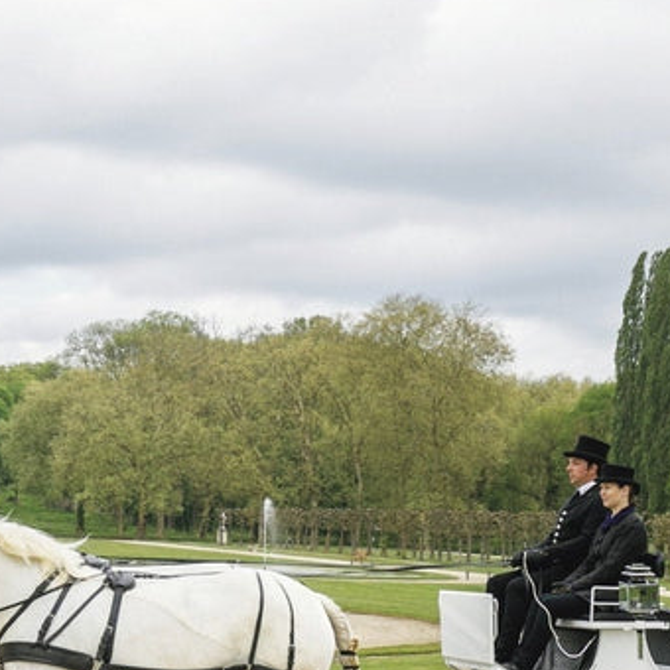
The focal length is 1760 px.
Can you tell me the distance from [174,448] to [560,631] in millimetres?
69193

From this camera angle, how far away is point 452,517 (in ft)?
210

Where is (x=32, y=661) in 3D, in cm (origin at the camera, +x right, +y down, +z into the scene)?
(-158, 171, 942)

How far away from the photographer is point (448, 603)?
9.67 meters

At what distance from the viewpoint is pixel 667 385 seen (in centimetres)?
7019

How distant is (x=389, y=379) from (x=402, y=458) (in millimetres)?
3390

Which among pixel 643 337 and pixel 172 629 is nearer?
pixel 172 629

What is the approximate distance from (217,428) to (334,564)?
22825 mm

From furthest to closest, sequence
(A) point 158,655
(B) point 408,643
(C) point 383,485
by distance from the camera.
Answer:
(C) point 383,485
(B) point 408,643
(A) point 158,655

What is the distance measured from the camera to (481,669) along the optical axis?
9834 mm

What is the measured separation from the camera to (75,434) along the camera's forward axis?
7977cm

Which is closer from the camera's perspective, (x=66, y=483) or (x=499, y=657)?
(x=499, y=657)

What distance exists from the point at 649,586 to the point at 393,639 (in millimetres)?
18554

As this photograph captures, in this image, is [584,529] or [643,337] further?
[643,337]

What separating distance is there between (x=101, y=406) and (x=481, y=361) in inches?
678

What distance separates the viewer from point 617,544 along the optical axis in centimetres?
956

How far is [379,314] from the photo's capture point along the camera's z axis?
2988 inches

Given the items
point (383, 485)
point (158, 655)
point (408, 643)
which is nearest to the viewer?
point (158, 655)

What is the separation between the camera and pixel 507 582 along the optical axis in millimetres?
9746

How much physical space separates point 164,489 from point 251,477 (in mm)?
3887

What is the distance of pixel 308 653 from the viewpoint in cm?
961

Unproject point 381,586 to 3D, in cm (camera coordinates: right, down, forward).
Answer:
(116, 621, 4382)

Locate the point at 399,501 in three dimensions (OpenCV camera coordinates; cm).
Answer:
(278, 719, 7628)
